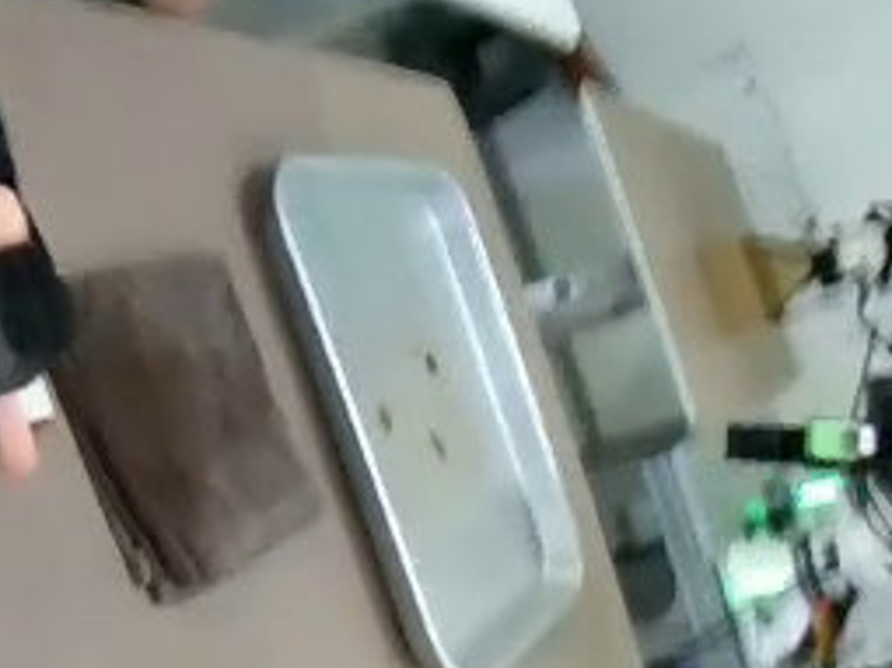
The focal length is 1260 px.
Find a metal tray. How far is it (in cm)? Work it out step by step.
Pixel: (386, 264)
Opposite edges: (348, 157), (515, 658)
Size in pixels = √((515 - 348)² + (658 - 157)²) = 528 px
True size ≈ 37.4 cm
Distance from the camera = focal length × true size / size in pixels = 1260 × 37.4 / 528 = 89.2 cm
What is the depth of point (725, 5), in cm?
401.1
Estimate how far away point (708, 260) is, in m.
2.52
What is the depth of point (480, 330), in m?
1.03
